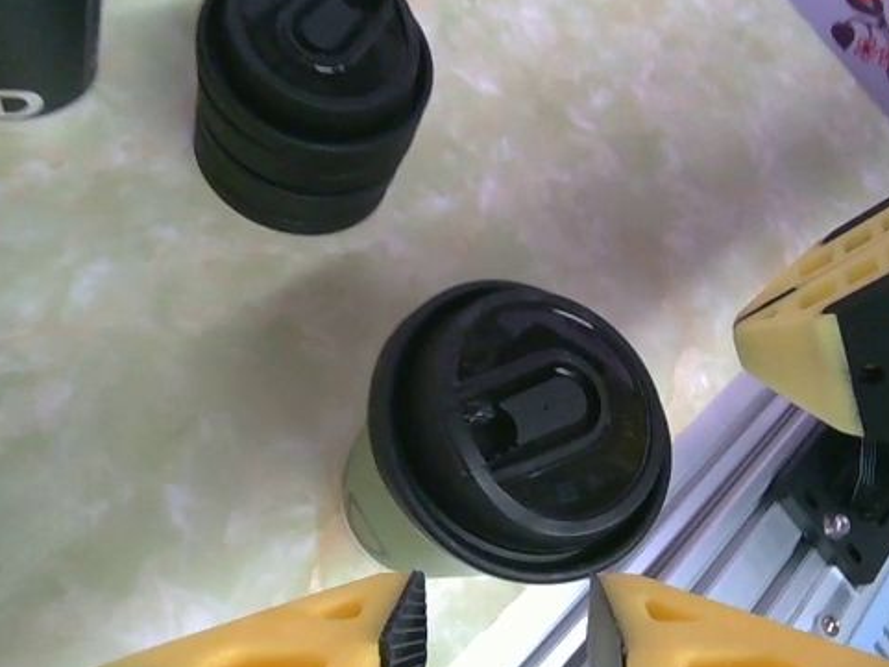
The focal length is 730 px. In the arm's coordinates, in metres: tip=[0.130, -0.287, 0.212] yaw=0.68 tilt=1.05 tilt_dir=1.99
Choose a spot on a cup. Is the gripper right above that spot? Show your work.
Cup: at (511, 451)
Spot straight below the gripper: (274, 650)
Error right in the picture ~ 0.034 m
Error up in the picture ~ 0.042 m
Picture right, in the arm's axes = (cos(yaw), sin(yaw)) = (cos(0.68), sin(0.68)) = (0.778, 0.629)
Picture up, in the arm's axes = (-sin(yaw), cos(yaw)) = (-0.629, 0.778)
Move = error right * picture right + error up * picture up = 0.034 * (0.778, 0.629) + 0.042 * (-0.629, 0.778) = (0.000, 0.054) m
Goal = tip + move = (0.130, -0.287) + (0.000, 0.054) = (0.130, -0.233) m
Distance to move = sqrt(0.000**2 + 0.054**2) = 0.054 m
Lined up (within 0.02 m)? 0.054 >= 0.02, so no
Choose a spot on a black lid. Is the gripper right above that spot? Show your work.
Black lid: at (322, 39)
Spot straight below the gripper: (274, 650)
Error right in the picture ~ -0.029 m (measured in the arm's xy plane; from this camera angle, the point appears right of the landing spot)
Error up in the picture ~ 0.198 m
Picture right, in the arm's axes = (cos(yaw), sin(yaw)) = (cos(0.68), sin(0.68)) = (0.778, 0.629)
Picture up, in the arm's axes = (-sin(yaw), cos(yaw)) = (-0.629, 0.778)
Move = error right * picture right + error up * picture up = -0.029 * (0.778, 0.629) + 0.198 * (-0.629, 0.778) = (-0.147, 0.136) m
Goal = tip + move = (0.130, -0.287) + (-0.147, 0.136) = (-0.017, -0.151) m
Distance to move = sqrt((-0.147)**2 + 0.136**2) = 0.200 m
Lined up (within 0.02 m)? 0.200 >= 0.02, so no
